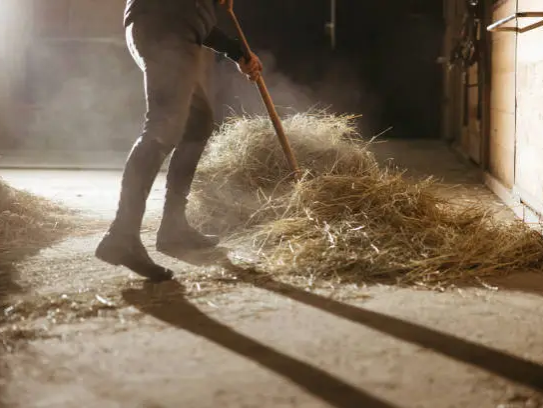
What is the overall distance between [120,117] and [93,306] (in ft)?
20.5

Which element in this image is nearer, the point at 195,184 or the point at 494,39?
the point at 195,184

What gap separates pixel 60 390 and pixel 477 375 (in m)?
0.89

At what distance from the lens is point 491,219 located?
9.78ft

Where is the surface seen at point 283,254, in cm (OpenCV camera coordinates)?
(5, 19, 265)

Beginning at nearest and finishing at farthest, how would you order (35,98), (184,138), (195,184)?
(184,138), (195,184), (35,98)

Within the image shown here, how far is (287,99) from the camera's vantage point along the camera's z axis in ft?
27.7

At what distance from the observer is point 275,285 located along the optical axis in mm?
2358

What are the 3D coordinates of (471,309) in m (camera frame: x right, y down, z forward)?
(0.58, 0.30, 2.08)

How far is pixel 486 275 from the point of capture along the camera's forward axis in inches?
97.0

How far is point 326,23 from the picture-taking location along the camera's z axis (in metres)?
8.28

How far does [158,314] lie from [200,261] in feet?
2.27

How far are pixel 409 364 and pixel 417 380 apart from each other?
95 millimetres

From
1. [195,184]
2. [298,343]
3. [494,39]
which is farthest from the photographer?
[494,39]

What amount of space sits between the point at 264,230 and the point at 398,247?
23.7 inches

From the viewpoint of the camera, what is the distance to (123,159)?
7.04m

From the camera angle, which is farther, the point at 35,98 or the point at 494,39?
the point at 35,98

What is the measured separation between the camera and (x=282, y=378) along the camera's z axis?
156 centimetres

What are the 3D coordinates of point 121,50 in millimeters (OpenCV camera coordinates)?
(-1660, -1693, 7974)

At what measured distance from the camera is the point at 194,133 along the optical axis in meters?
2.92

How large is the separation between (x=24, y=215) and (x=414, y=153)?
14.6 feet

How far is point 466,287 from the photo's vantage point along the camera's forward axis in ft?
7.61

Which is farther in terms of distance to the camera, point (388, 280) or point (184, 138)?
point (184, 138)
